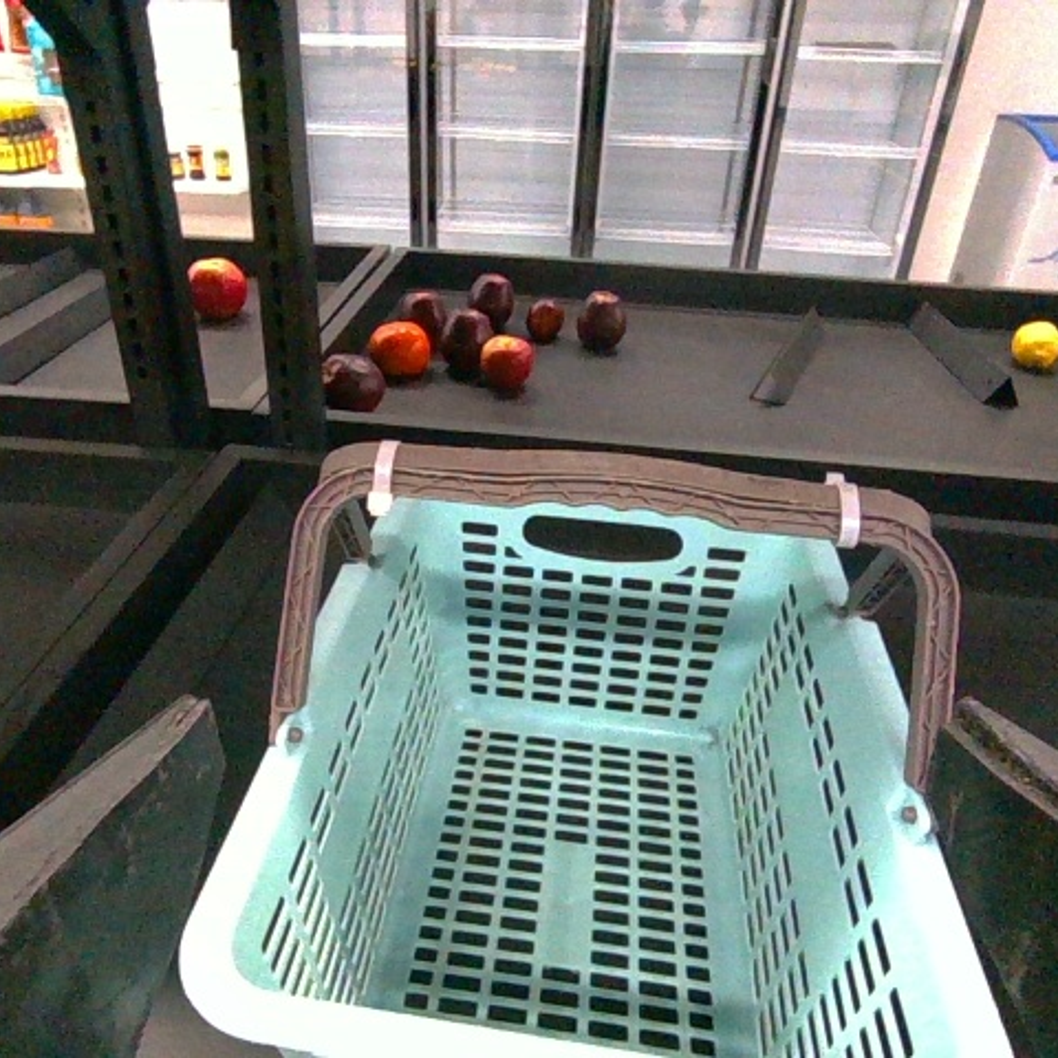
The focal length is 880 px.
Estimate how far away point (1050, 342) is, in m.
1.35
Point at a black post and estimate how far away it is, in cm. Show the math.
Position in the image: (296, 340)
Edges: (253, 228), (312, 224)
Apparent size = sqrt((312 - 253)^2 + (228 - 224)^2) = 59 px
Real size: about 5.3 cm
Distance = focal length * real size / apparent size = 880 * 5.3 / 59 = 79.1 cm
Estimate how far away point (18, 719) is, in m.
0.57
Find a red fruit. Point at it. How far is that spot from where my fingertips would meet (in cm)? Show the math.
Where the fingertips would meet: at (566, 722), depth: about 10.2 cm
Red fruit: at (505, 358), depth: about 121.7 cm
Ahead = object depth - fingertip depth = 121.7 - 10.2 = 111.5 cm
Right of the fingertips: about 1.4 cm
Down from the fingertips: about -26.9 cm
Straight-line distance = sqrt(ahead^2 + right^2 + down^2) = sqrt(111.5^2 + 1.4^2 + (-26.9)^2) = 114.7 cm
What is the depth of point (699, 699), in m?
0.64
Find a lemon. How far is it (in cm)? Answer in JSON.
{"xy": [1034, 347], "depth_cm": 135.8}
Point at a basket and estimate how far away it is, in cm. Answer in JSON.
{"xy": [580, 803], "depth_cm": 60.4}
